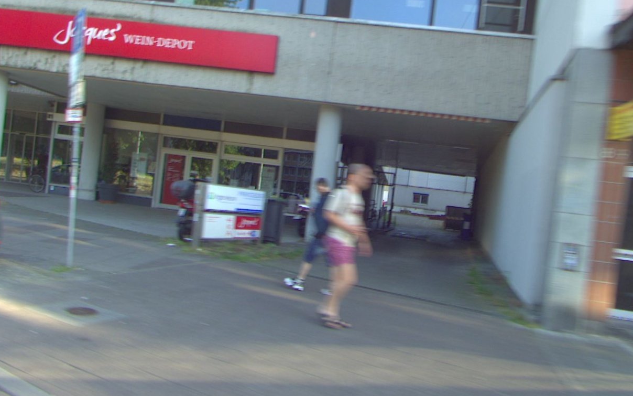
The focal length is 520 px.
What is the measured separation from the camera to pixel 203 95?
14306 millimetres

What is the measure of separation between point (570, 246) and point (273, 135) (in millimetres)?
13956

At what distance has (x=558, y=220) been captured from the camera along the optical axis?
6.63 m

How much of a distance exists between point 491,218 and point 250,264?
923 centimetres

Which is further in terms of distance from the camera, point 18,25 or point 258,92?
point 18,25

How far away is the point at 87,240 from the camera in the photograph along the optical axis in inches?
406

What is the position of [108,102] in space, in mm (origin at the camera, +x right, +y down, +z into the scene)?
(-7094, -3135, 18328)

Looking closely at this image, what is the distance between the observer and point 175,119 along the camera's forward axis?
19929 mm

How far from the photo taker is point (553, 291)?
662cm

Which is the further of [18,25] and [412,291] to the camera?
[18,25]

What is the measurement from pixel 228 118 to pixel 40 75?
19.3 feet

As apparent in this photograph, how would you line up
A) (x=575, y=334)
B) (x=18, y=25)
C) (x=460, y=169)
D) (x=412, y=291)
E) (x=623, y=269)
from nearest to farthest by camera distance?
(x=575, y=334) < (x=623, y=269) < (x=412, y=291) < (x=18, y=25) < (x=460, y=169)

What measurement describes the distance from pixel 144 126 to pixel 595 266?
675 inches

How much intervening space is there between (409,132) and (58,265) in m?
11.0

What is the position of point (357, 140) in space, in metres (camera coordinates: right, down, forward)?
(1.59, -2.14, 20.14)

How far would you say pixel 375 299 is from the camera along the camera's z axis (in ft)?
24.9

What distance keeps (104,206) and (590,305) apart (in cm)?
1625

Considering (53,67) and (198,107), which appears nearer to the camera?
(53,67)

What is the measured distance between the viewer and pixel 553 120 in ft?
23.3

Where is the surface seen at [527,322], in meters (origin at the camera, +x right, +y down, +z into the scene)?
(2.86, 1.62, 6.78)

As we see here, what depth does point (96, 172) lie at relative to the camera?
19.8 meters

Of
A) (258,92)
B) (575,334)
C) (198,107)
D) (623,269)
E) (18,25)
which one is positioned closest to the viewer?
(575,334)

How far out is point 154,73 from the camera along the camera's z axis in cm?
1357
